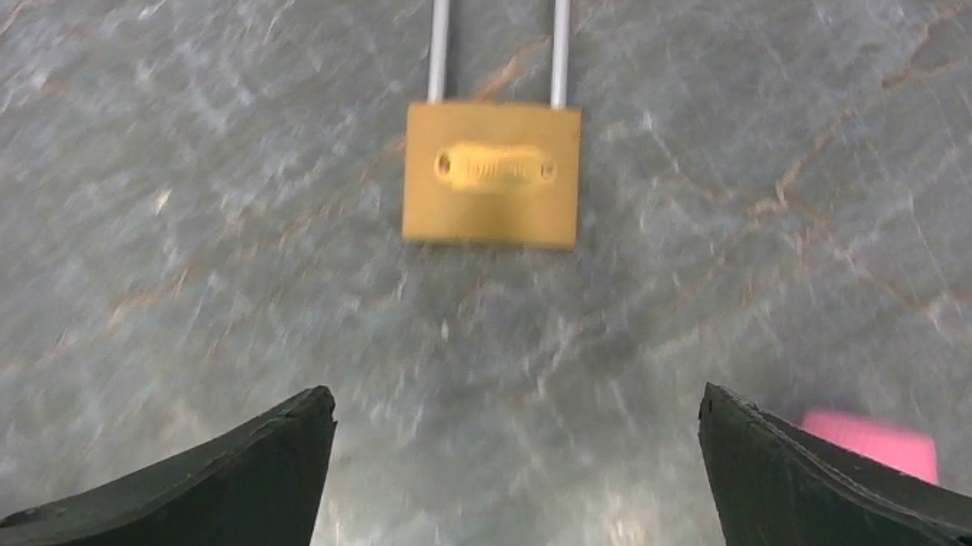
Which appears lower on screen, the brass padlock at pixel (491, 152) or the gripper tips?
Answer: the gripper tips
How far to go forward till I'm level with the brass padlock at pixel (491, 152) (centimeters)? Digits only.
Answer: 8.8
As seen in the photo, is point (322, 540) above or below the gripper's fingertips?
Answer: below
